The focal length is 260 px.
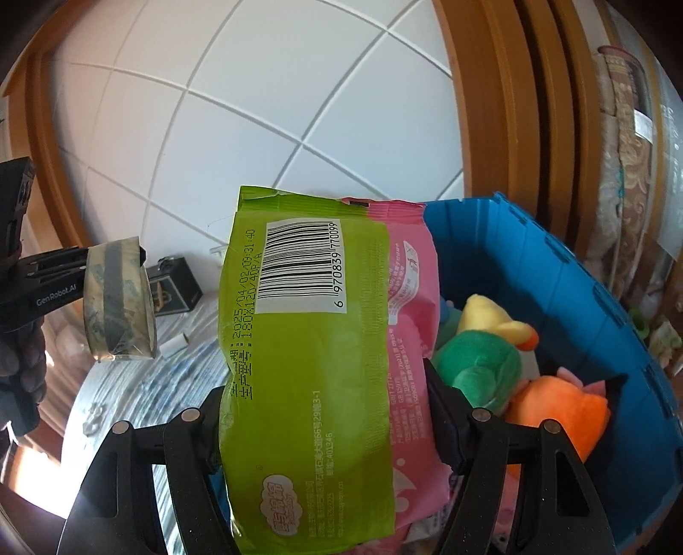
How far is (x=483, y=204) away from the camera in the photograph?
44.4 cm

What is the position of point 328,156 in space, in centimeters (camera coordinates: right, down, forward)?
(-2.5, -38.0, 66.9)

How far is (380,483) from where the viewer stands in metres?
0.065

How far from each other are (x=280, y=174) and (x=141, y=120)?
22.32 inches

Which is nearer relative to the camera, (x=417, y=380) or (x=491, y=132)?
(x=417, y=380)

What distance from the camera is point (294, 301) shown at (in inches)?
3.27

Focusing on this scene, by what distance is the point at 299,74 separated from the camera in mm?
523

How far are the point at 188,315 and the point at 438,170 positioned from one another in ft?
3.220

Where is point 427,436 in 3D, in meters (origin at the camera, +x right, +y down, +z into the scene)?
(0.031, 0.049, 0.076)

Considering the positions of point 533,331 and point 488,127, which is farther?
point 488,127

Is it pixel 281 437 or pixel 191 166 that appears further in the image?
pixel 191 166

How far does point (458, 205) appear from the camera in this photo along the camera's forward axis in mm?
455

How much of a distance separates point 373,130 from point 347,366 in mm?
717

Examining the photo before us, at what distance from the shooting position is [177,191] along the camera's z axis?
72.8cm

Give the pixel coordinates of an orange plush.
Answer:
[558,410]

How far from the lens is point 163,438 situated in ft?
0.184

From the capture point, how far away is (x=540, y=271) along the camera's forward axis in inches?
12.07

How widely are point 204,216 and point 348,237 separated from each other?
0.856 m
